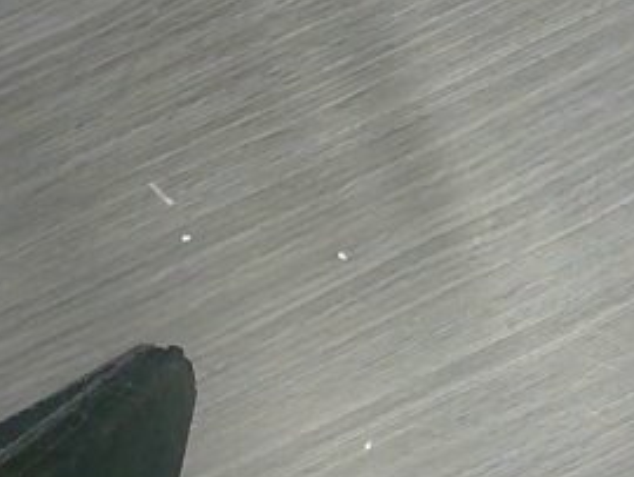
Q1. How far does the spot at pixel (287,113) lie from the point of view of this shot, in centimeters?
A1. About 33.2 centimeters.

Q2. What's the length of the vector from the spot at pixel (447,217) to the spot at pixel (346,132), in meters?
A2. About 0.047 meters.

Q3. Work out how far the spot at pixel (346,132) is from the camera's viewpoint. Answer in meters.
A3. About 0.332 meters.

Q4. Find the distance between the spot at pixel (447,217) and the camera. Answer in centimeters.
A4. About 33.4 centimeters.

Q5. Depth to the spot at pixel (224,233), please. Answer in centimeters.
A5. About 34.0 centimeters.

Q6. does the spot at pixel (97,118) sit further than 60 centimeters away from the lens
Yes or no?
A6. No.

